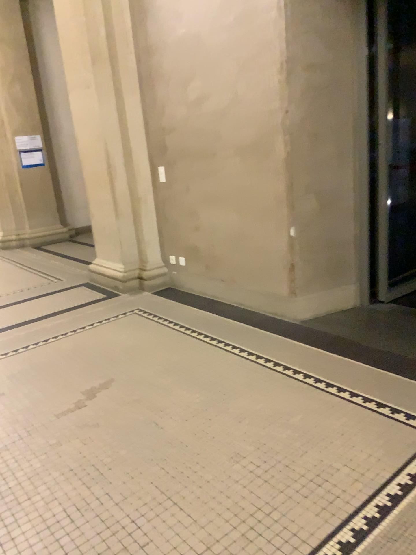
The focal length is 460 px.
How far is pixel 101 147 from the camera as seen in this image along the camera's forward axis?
468 cm

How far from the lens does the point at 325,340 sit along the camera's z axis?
3227mm

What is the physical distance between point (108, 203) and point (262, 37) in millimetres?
2329

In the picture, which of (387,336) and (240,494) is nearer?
(240,494)

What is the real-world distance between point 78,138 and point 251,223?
2218mm

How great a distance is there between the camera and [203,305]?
163 inches

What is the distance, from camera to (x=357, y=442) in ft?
7.00

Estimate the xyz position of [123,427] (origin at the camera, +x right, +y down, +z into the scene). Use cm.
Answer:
(-44, 82, 243)

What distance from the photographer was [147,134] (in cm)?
452

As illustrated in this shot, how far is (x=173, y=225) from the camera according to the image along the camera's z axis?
4559mm

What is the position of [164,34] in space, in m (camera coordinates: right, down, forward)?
(-0.36, -2.02, 3.95)

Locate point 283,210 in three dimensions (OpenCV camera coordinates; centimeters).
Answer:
(57, -45, 341)

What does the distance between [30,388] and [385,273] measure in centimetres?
283

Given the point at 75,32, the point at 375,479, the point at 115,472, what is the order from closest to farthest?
the point at 375,479 < the point at 115,472 < the point at 75,32

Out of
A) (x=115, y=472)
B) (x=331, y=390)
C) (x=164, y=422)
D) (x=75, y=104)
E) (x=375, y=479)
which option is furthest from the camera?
(x=75, y=104)

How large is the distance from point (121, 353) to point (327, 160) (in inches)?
81.9

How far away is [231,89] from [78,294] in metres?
2.55

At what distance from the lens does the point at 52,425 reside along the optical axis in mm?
2516

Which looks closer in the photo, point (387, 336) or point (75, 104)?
point (387, 336)

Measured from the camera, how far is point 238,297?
13.3 feet

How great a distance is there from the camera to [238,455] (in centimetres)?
213

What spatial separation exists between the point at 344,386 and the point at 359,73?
2.26 m

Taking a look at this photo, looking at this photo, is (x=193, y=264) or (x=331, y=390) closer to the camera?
(x=331, y=390)
